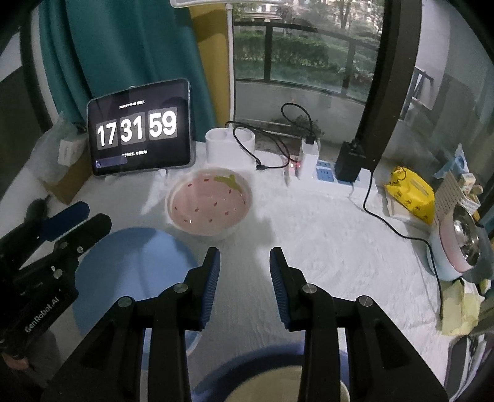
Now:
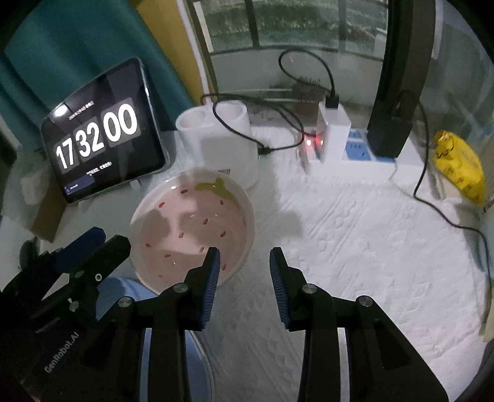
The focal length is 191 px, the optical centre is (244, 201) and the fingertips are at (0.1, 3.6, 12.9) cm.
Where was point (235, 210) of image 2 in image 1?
[238, 197]
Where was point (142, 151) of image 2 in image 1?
[174, 149]
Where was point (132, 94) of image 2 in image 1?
[177, 105]
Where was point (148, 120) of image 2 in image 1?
[185, 128]
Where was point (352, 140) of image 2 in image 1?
[323, 168]
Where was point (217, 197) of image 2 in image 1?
[227, 187]
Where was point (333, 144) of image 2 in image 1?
[306, 167]
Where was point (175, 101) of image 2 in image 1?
[205, 119]
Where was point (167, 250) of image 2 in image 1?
[186, 217]
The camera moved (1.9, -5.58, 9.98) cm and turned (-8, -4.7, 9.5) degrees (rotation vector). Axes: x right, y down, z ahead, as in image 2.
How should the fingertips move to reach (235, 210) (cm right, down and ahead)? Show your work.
In image 1: (238, 197)
Lens distortion: small
Corrected for the turn = (238, 197) rotated by (8, 4.7, -9.5) degrees = (251, 170)
Disparity in y = 170 - 210 = -40 px
Pixels from centre = 170 - 201 = -31 px
Depth = (focal length * move down - pixels from centre * move ahead) / disparity = (191 * (-5.58) - (-31) * 9.98) / (-40) = (-1065.78 - (-309.38)) / (-40) = -756.4 / (-40) = 18.9 cm
Right of the camera = (x - centre x) * depth / focal length = (235 - 244) * 18.9 / 191 = -0.9 cm
Down from the camera = (y - centre y) * depth / focal length = (210 - 201) * 18.9 / 191 = 0.9 cm
From the fingertips = (right, down, depth) - fingertips = (-0.9, 0.9, 18.9) - (0.1, 3.6, 12.9) = (-1.0, -2.7, 6.0) cm
Between the fingers? no
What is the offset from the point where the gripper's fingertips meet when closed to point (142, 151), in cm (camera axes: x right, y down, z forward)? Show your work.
In image 1: (174, 149)
Lens distortion: too large to triangulate
Depth by eye ~ 23.5 cm
Right of the camera ~ -14.4 cm
Down from the camera ~ -7.2 cm
From the fingertips = (right, down, depth) - fingertips = (-14.4, -7.2, 23.5) - (0.1, 3.6, 12.9) = (-14.5, -10.8, 10.6) cm
Between the fingers? no
